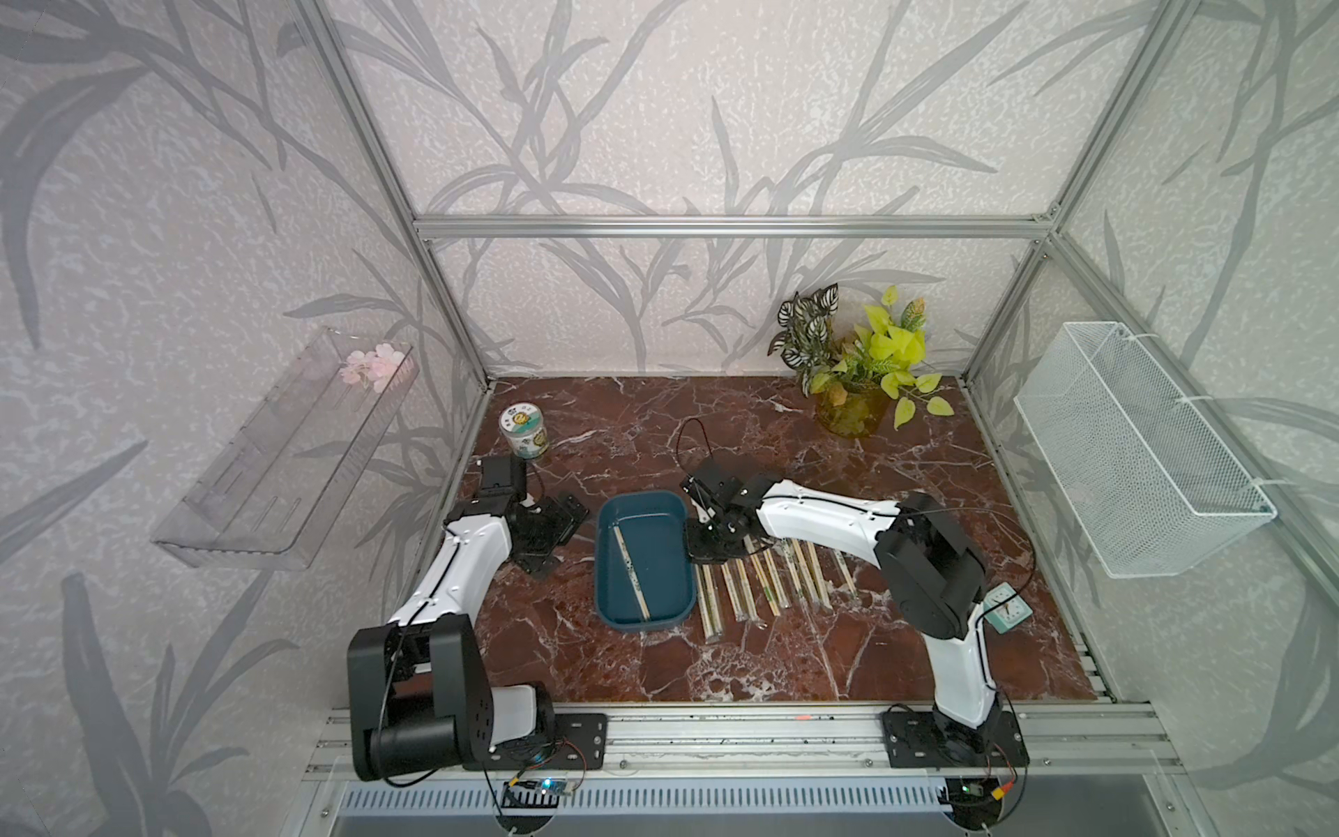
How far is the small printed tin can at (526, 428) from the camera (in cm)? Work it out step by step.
Opposite edges: (513, 402), (540, 455)
Real size ≈ 12.2 cm
Size in the image = √((540 − 513)² + (455 − 402)²) = 59 px
Focal length ≈ 510 px
Depth = focal length × real size / size in the image = 510 × 12.2 / 59 = 105.5 cm
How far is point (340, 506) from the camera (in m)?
0.641
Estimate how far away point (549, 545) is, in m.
0.773
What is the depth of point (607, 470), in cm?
105.8
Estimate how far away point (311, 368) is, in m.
0.740
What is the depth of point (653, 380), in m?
1.230
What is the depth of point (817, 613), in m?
0.874
